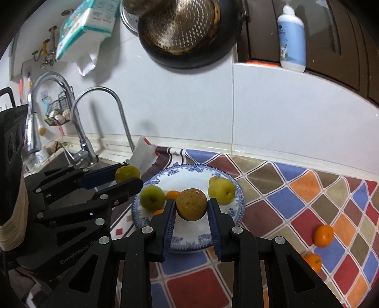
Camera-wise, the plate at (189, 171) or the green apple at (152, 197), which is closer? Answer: green apple
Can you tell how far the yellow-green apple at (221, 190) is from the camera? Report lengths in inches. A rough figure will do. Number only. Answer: 10
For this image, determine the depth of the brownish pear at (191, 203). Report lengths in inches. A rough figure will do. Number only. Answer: 4
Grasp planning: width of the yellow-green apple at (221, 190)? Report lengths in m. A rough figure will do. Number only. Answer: 0.05
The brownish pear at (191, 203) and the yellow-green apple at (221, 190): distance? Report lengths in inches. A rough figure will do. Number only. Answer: 6
